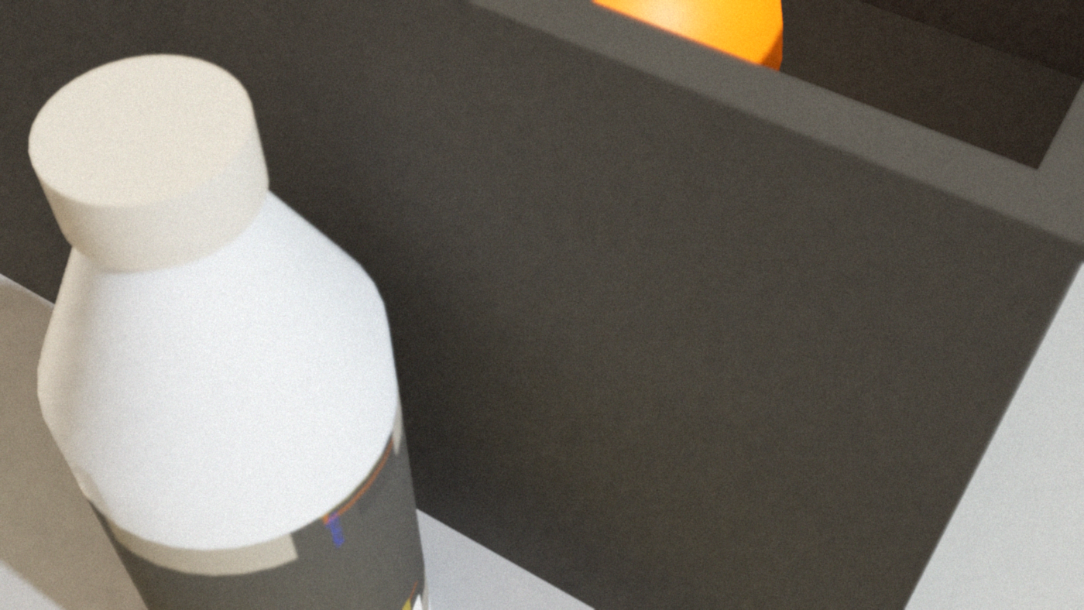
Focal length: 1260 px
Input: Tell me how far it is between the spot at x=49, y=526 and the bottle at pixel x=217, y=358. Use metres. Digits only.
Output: 0.163
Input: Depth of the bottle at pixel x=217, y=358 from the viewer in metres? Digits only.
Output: 0.185
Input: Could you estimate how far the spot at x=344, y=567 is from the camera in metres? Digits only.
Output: 0.227
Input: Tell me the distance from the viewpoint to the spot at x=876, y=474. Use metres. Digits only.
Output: 0.208
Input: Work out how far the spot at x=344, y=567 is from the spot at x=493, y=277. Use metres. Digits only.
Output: 0.059
